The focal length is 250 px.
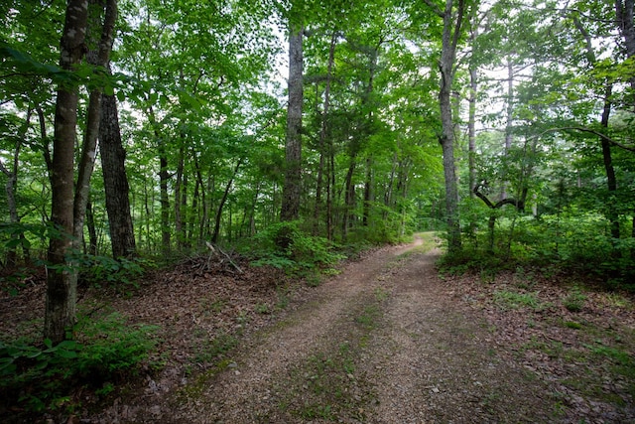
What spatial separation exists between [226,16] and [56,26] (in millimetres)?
4785

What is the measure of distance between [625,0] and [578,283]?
7.88m

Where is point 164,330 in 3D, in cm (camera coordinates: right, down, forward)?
(-267, 206, 437)

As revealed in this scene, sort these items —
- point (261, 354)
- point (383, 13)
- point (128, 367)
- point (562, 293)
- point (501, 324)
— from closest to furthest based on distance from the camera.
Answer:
point (128, 367)
point (261, 354)
point (501, 324)
point (562, 293)
point (383, 13)

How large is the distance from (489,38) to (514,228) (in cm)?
1076

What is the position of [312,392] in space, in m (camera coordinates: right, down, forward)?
(-0.07, 2.28, 3.16)

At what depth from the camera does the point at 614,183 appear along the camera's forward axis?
6.81m

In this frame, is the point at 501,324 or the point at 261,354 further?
the point at 501,324

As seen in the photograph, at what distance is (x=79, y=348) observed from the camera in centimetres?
260

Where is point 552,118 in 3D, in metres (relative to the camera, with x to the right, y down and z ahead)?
(8.08, -3.21, 8.63)

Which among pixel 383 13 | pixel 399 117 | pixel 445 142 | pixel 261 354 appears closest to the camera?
pixel 261 354

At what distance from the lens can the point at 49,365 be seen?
284 cm

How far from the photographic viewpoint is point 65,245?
2.93m

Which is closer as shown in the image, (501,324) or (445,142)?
(501,324)

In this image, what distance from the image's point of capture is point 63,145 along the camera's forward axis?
287 centimetres

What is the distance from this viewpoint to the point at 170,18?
8.01 m

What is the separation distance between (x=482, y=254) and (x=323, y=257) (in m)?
5.22

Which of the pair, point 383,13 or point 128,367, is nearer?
point 128,367

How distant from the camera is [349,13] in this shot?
8016 millimetres

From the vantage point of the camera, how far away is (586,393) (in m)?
2.98

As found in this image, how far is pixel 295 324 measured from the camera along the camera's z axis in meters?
5.05

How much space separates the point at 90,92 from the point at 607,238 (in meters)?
10.7

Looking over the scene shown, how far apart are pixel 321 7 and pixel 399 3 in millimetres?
4590
